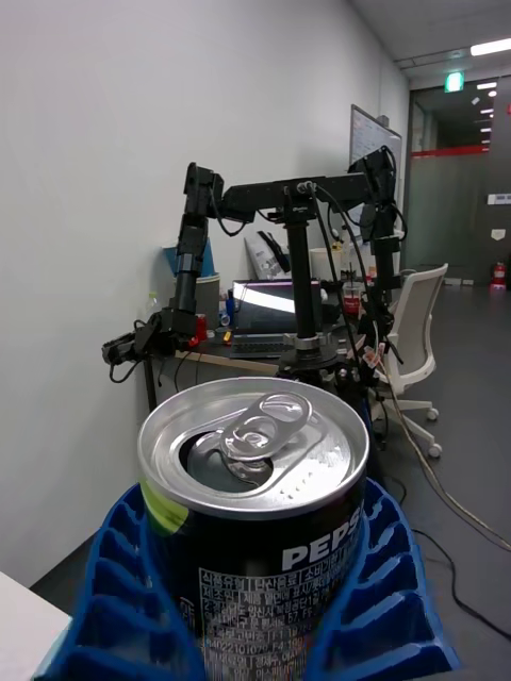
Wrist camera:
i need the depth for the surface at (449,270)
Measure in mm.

Around 6454 mm

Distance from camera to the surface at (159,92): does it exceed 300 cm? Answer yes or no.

No

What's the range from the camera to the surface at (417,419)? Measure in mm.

Around 2492 mm

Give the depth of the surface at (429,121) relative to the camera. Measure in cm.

Around 608.8 cm

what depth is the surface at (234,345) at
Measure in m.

Around 1.650 m

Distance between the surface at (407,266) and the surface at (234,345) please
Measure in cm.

Around 597.6 cm

